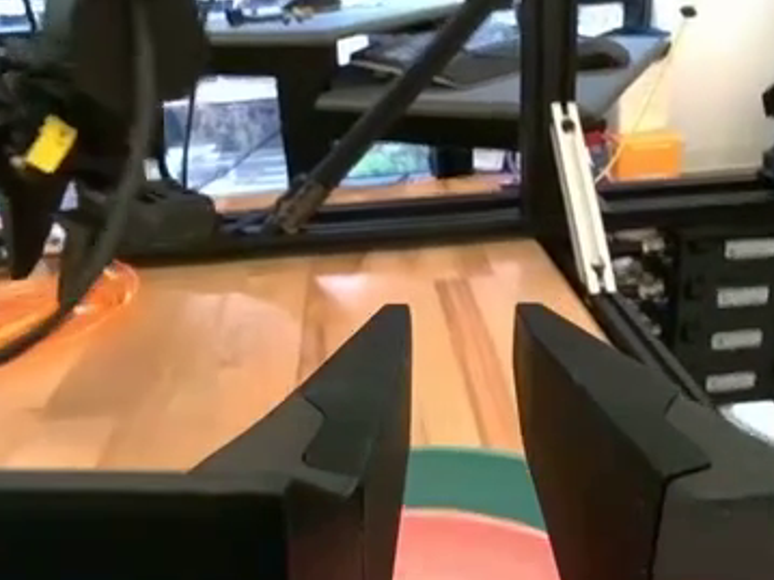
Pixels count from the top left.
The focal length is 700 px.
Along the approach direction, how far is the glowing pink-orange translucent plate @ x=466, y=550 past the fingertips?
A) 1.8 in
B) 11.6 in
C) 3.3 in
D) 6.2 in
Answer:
C
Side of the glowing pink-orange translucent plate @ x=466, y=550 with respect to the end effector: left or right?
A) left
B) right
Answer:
B
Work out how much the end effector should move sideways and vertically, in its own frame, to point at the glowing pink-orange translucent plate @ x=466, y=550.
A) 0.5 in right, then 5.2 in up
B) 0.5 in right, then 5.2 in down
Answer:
B
